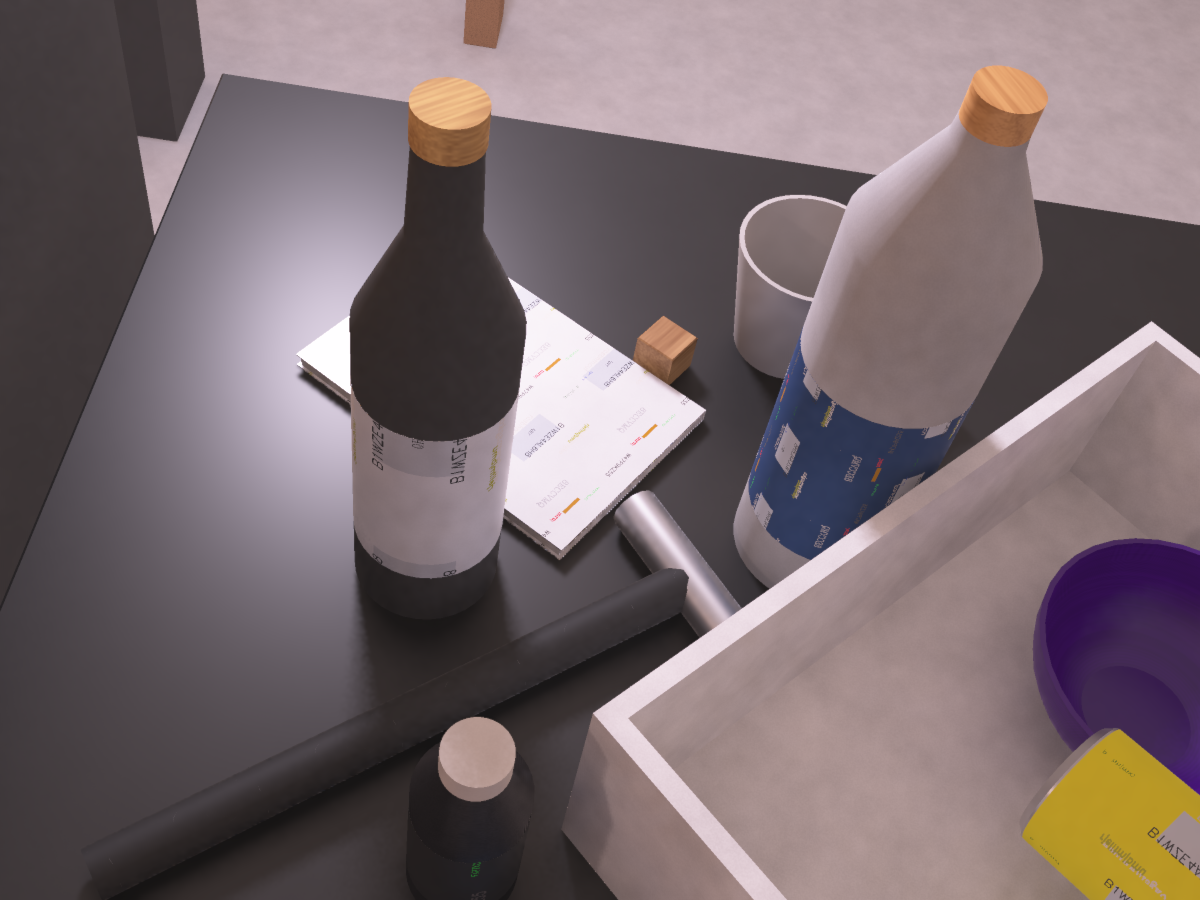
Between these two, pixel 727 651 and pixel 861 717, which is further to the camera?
pixel 861 717

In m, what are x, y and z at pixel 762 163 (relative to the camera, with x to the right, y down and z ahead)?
(0.116, -0.205, 0.967)

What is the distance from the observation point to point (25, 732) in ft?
2.09

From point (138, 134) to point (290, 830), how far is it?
6.169 ft

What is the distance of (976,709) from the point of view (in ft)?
2.32

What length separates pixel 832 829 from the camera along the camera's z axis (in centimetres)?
65.6

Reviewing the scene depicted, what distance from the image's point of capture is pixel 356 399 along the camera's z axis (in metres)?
0.59

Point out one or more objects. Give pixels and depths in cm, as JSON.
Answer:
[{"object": "hammer", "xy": [426, 706], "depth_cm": 64.4}]

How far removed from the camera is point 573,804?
614 mm

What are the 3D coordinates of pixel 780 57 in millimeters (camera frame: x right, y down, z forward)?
(352, -766, 2635)

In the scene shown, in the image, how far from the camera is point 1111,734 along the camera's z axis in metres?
0.60

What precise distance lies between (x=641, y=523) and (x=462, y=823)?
0.23 meters

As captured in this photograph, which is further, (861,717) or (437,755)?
(861,717)

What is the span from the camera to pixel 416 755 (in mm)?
655

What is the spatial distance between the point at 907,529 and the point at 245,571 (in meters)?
0.34

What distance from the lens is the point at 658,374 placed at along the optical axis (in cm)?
81.8

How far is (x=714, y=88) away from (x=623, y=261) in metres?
1.76

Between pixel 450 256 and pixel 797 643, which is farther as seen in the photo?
pixel 797 643
